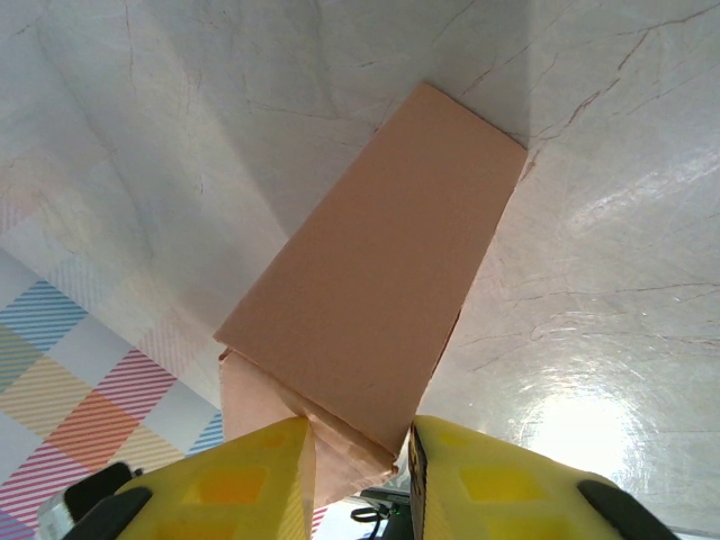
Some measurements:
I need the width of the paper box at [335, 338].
About 4 cm.

